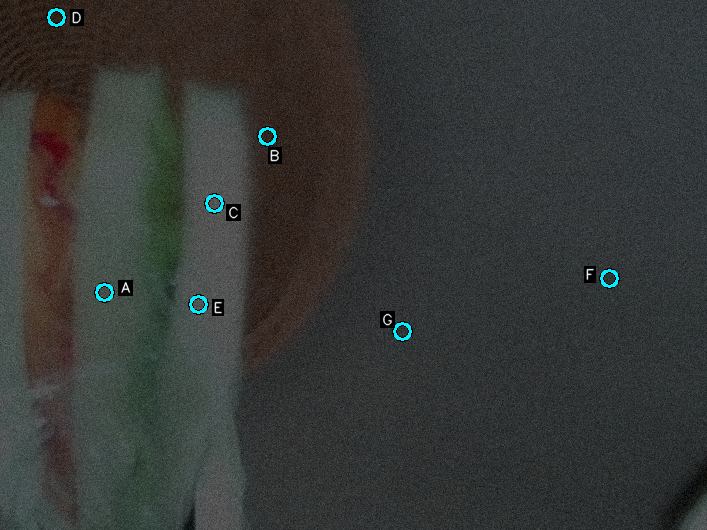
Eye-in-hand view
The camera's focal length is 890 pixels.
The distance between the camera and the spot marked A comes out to 13.1 centimetres.
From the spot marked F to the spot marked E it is 37.6 centimetres.
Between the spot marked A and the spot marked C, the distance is 2.5 centimetres.
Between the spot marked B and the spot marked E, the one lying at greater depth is the spot marked B.
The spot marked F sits 48.0 centimetres from the camera.
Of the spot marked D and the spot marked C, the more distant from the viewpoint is the spot marked D.
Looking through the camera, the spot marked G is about 48.9 centimetres away.
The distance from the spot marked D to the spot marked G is 24.3 centimetres.
